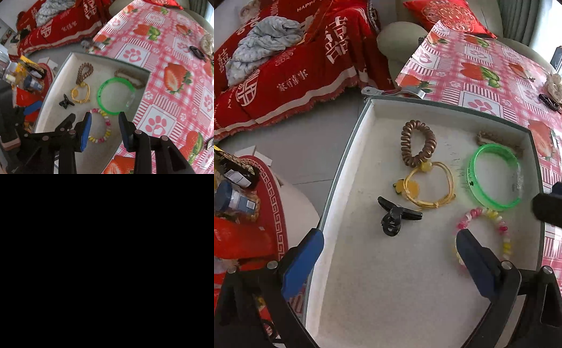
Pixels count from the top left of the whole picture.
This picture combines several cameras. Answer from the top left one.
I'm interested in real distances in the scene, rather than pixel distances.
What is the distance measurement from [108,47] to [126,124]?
0.742 ft

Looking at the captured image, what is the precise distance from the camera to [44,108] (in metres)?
0.20

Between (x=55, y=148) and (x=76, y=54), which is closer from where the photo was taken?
(x=55, y=148)

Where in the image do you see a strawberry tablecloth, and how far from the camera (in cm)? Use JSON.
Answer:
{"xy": [174, 73], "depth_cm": 17.6}

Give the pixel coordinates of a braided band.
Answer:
[129,77]

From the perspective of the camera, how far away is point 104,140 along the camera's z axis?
0.538ft

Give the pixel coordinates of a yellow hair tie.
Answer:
[81,92]

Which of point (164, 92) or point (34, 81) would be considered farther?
point (34, 81)

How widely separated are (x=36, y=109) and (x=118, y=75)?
0.21 metres

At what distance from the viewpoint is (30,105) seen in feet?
0.49

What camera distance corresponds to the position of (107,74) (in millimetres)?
212

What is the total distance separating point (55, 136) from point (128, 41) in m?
0.27

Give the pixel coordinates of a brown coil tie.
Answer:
(84, 74)

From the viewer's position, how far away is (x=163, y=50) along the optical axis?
20.2 centimetres

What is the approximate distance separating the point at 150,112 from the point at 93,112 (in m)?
0.12

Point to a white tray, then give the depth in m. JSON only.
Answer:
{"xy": [55, 82], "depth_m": 0.217}

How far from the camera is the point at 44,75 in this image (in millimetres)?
578

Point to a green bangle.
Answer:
(114,96)

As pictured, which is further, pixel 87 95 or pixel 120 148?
pixel 87 95

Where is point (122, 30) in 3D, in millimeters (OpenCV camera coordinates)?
(53, -189, 265)

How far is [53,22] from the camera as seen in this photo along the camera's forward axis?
0.78 m

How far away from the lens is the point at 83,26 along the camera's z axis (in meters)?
0.80

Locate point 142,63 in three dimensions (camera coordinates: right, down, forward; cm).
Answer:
(8.5, -5.7, 20.6)
